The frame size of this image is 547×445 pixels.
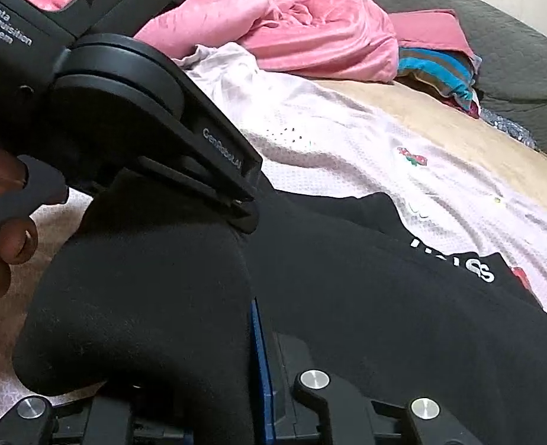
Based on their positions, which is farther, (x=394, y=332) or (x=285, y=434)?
(x=394, y=332)

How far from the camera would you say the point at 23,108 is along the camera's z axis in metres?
0.073

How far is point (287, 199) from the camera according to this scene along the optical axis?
0.261 metres

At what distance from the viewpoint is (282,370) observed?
8.5 centimetres

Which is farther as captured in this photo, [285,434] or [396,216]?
[396,216]

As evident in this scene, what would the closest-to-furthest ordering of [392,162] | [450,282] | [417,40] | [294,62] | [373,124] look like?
1. [450,282]
2. [392,162]
3. [373,124]
4. [294,62]
5. [417,40]

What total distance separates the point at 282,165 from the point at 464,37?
163.1cm

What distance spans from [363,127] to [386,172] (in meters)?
0.111

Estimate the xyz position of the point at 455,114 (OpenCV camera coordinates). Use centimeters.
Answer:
(71.8, -41.1, 124.6)

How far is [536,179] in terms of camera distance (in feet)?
2.797

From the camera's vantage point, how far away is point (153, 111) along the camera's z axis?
0.086 meters

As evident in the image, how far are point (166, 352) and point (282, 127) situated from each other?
0.346 m

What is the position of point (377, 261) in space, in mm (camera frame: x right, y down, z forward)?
(65, 24, 218)

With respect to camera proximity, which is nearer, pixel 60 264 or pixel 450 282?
pixel 60 264

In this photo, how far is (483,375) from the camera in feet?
0.550

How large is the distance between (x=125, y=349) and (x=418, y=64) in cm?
159.3

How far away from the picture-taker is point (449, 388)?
6.21 inches

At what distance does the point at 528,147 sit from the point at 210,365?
1.783 m

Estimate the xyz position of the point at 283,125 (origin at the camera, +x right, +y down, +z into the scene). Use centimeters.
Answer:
(1.2, -10.7, 39.4)

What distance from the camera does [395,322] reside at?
18.4cm

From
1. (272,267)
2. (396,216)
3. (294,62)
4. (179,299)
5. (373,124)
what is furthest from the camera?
(294,62)

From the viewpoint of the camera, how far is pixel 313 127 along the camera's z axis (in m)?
0.421

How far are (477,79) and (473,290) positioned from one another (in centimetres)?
177.8
